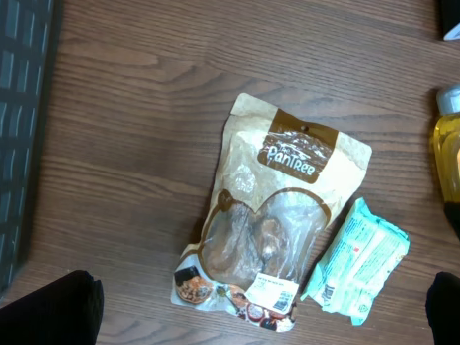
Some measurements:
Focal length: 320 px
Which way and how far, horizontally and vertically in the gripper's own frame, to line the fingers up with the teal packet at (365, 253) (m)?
To center the teal packet at (365, 253) on the tool axis, the gripper moves 0.118 m to the right and 0.149 m down.
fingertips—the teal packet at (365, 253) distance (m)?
It's 0.275 m.
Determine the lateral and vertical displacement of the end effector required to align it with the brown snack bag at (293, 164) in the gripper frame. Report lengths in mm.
Move 41 mm to the right and 64 mm down.
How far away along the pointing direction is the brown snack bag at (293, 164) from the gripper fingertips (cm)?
Still 23.8 cm.
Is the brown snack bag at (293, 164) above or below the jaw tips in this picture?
The brown snack bag at (293, 164) appears above the jaw tips in the picture.
